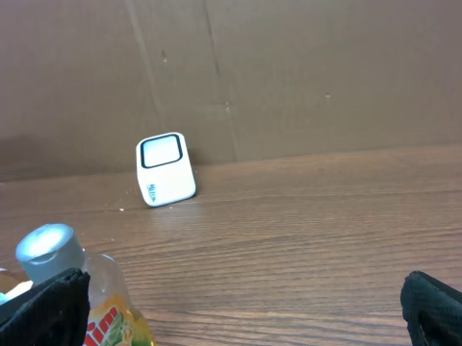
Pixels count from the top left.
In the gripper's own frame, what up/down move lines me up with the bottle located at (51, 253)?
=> Down: 46 millimetres
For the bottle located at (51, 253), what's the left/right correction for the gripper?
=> Left: 117 millimetres
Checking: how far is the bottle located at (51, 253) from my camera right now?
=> 178 millimetres
